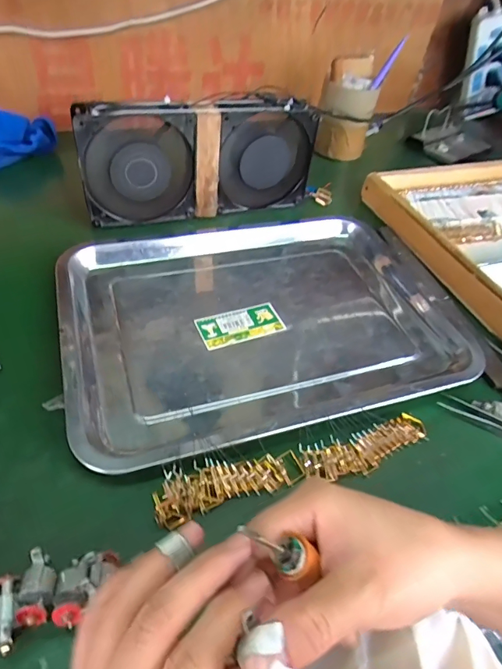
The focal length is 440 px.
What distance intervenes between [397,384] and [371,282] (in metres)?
0.137

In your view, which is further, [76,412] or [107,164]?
[107,164]

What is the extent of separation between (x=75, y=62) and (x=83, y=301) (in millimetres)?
414

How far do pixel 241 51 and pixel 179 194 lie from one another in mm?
333

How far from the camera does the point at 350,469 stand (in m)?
0.314

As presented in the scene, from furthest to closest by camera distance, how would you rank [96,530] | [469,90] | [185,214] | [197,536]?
[469,90] → [185,214] → [96,530] → [197,536]

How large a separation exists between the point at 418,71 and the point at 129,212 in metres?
0.678

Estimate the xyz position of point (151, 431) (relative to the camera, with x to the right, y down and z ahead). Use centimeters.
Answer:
(-7.4, 7.2, 32.7)

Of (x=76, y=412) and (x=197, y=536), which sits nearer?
(x=197, y=536)

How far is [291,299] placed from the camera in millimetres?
445

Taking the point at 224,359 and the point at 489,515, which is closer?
the point at 489,515

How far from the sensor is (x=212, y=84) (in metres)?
0.696

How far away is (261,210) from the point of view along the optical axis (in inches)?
22.61

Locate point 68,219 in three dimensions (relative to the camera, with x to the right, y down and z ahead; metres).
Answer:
(-0.222, -0.140, 0.533)

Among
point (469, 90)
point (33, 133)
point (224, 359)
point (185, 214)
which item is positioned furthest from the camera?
point (469, 90)

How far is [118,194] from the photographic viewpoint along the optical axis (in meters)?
0.481

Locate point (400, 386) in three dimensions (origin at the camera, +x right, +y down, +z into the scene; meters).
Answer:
(0.130, 0.045, 0.383)

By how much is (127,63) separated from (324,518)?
2.230 ft

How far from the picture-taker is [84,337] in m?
0.379

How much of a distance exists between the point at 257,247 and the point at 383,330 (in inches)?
6.97

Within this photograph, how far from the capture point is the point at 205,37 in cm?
65.1

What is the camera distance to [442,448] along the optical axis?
1.112ft

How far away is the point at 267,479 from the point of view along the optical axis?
300 millimetres
